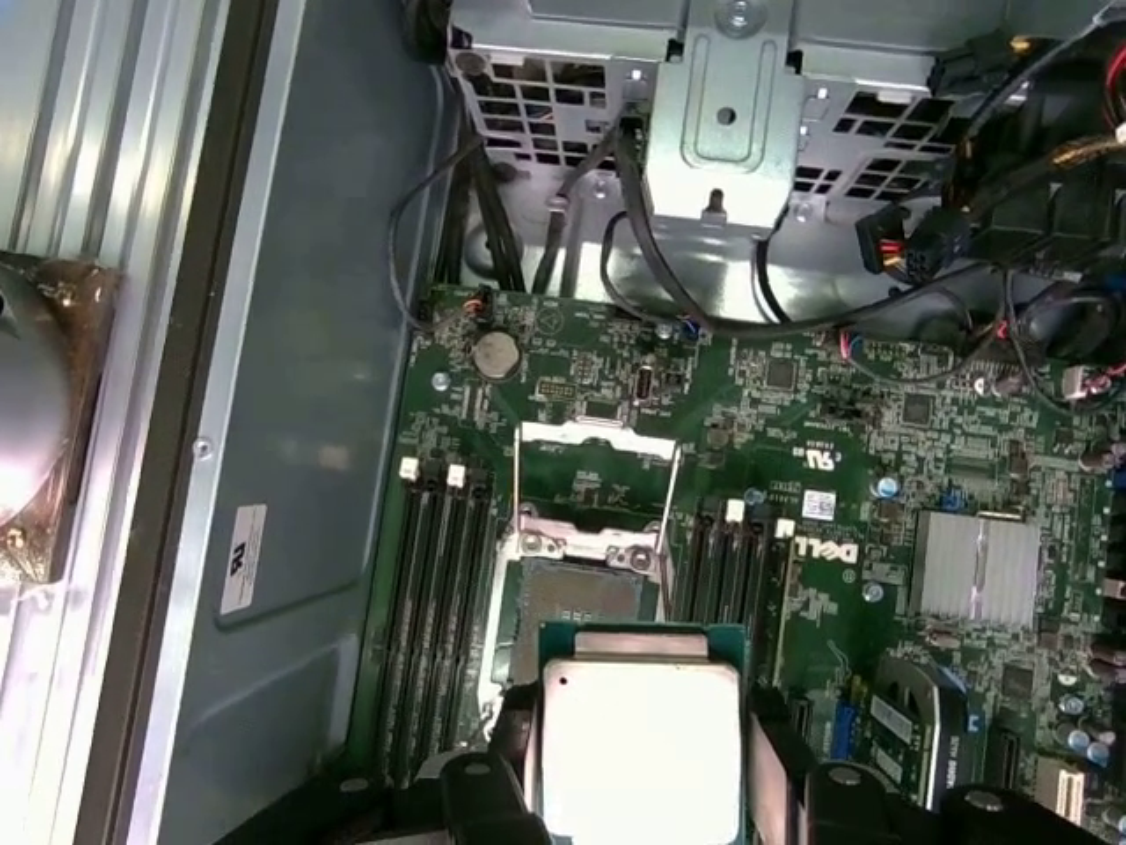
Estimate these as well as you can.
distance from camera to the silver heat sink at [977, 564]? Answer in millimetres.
~278 millimetres
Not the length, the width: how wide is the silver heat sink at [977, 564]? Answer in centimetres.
~4.7 centimetres
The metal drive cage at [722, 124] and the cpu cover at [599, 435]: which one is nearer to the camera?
The metal drive cage
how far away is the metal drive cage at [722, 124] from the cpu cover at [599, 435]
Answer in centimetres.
~13.2 centimetres
